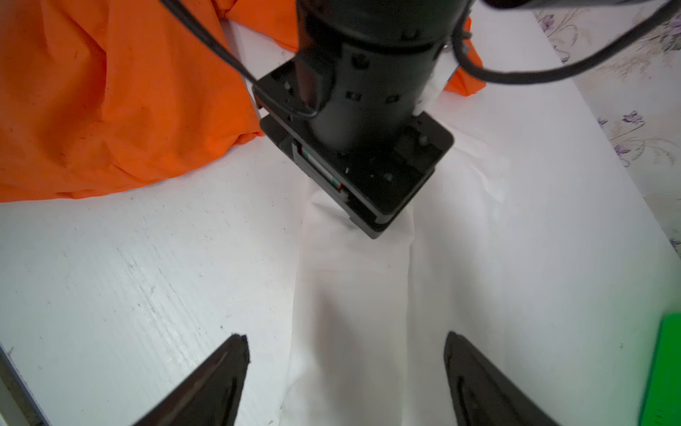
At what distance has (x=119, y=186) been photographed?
0.186m

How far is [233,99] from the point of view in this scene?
0.219 metres

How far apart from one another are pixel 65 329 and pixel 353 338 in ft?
0.718

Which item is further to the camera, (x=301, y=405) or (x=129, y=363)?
(x=301, y=405)

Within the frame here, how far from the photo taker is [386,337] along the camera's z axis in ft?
0.774

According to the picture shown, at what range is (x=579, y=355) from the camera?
30.4 cm

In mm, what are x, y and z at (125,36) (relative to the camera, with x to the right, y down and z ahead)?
(-165, -124, 182)

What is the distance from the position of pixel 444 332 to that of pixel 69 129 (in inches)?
14.39

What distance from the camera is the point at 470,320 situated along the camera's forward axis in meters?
0.265

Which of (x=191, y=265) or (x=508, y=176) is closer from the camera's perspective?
(x=191, y=265)

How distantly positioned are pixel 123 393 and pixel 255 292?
0.108 m

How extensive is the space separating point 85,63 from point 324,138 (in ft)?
0.691

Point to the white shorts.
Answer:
[353,295]

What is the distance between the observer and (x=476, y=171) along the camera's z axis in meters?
0.301

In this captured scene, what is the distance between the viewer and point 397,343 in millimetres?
238

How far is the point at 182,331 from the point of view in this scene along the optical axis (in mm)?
189

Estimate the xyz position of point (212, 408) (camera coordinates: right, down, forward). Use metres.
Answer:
(-0.041, 0.058, 0.075)

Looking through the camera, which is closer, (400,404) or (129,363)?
(129,363)
